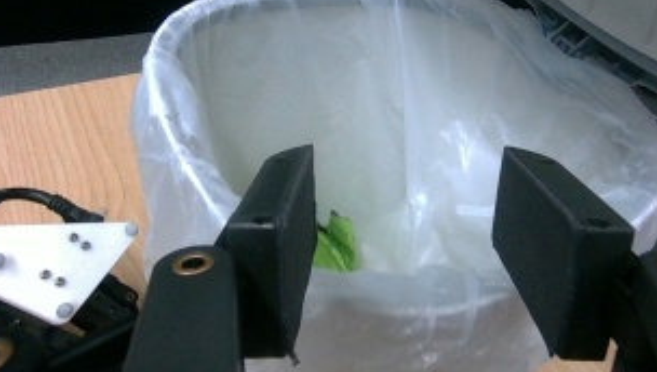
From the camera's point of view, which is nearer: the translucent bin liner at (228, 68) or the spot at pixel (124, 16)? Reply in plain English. the translucent bin liner at (228, 68)
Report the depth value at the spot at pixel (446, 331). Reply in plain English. It's roughly 12.6 cm from the lens.
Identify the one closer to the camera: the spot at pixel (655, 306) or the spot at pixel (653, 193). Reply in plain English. Going with the spot at pixel (655, 306).
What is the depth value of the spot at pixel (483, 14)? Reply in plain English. Approximately 25.5 cm.
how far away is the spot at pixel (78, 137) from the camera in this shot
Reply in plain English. Its depth is about 47.6 cm.
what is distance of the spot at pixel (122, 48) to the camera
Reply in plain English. 135.7 cm or so.
